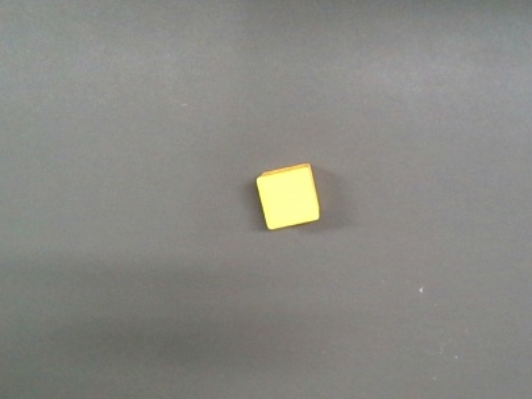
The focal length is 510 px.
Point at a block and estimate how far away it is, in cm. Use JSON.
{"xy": [289, 198], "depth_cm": 47.4}
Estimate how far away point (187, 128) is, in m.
0.515
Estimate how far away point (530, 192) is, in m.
0.521
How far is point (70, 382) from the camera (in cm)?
58.0
